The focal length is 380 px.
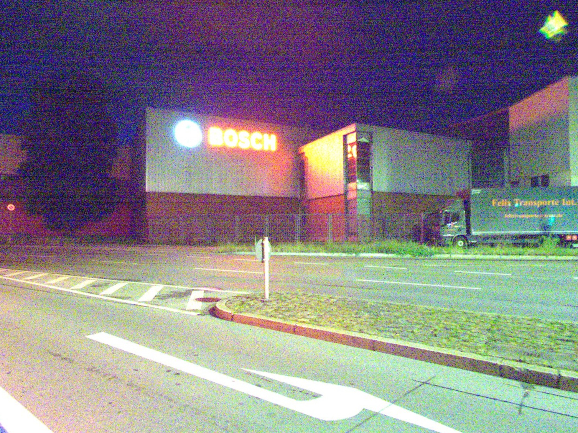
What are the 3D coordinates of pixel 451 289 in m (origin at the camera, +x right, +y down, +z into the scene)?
(3.61, 1.59, 8.62)

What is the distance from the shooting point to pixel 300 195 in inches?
1562

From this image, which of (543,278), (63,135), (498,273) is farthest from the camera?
(63,135)

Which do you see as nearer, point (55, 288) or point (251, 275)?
point (55, 288)

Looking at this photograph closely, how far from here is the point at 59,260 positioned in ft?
55.5

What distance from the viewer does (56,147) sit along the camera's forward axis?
35260mm

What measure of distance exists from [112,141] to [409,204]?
30405 mm

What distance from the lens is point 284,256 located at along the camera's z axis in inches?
759

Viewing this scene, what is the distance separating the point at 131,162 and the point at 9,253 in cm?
2528

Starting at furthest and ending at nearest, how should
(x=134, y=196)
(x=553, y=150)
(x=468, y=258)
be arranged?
(x=134, y=196) → (x=553, y=150) → (x=468, y=258)

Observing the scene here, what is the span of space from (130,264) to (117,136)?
29.4 meters

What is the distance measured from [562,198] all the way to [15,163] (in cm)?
5051

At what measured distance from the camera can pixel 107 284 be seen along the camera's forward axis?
9.65 meters

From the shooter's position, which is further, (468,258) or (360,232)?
(360,232)

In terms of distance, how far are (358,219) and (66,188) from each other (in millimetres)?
27147

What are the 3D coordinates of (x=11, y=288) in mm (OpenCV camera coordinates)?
(-6893, 1735, 9322)

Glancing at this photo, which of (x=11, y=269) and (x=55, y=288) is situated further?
(x=11, y=269)

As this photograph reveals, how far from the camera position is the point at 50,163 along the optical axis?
3554 centimetres

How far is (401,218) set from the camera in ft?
109

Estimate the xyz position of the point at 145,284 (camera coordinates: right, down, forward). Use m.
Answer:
(-3.60, 1.67, 9.47)

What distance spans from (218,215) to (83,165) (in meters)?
13.7

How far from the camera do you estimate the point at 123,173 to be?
4691cm

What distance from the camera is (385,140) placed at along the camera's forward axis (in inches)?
1283
